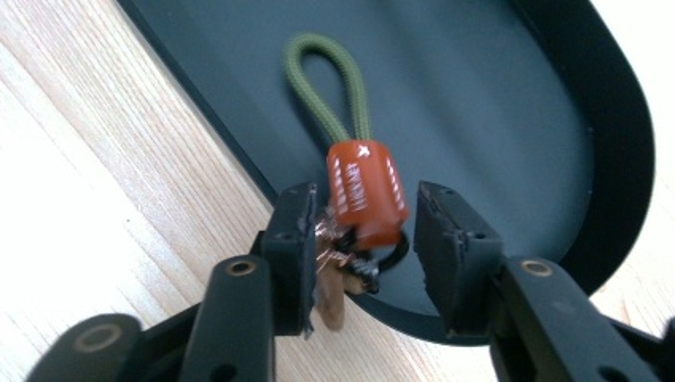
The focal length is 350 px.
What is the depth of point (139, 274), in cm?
15.8
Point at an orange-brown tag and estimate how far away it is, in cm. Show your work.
Location: (366, 190)
Edge pixels: (351, 140), (380, 245)
Size in pixels = sqrt((380 - 351)**2 + (245 - 140)**2) = 109 px
Actual size ~ 3.3 cm
Depth = focal length * actual size / size in pixels = 350 * 3.3 / 109 = 10.6 cm
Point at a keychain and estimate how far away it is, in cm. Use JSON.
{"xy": [358, 222], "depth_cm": 9.8}
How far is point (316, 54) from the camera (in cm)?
16.4
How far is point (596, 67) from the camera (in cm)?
15.5
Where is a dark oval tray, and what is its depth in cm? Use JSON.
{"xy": [510, 115], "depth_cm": 17.0}
